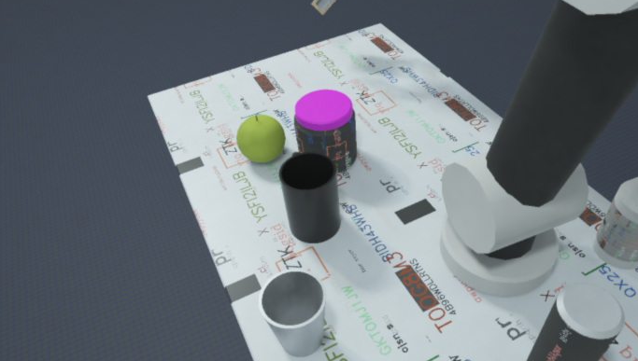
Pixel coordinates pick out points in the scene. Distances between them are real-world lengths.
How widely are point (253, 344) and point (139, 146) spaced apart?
5.115 ft

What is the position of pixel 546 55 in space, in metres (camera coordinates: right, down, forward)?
(0.172, -0.094, 0.361)

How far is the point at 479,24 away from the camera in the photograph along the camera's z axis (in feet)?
7.875

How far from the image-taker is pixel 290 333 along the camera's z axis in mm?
477

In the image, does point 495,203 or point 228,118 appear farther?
point 228,118

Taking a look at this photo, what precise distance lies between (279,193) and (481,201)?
12.49 inches

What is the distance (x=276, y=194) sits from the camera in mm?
713

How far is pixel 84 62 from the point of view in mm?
2456

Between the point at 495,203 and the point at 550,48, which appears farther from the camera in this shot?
the point at 495,203

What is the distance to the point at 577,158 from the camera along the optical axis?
42.1 centimetres

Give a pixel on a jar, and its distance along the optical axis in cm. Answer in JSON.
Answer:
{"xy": [327, 126], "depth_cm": 66.5}

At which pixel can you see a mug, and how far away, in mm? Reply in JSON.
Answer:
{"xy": [311, 205], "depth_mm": 590}

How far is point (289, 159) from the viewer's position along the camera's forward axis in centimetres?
61.5

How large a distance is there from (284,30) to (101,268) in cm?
153.0

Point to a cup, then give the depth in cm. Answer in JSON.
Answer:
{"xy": [295, 307], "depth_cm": 54.9}

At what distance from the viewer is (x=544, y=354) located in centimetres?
44.4

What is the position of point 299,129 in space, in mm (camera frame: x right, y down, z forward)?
(-28, -72, 687)

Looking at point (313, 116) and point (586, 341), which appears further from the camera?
point (313, 116)

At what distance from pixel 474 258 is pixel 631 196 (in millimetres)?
180

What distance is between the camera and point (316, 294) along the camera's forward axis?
520 mm
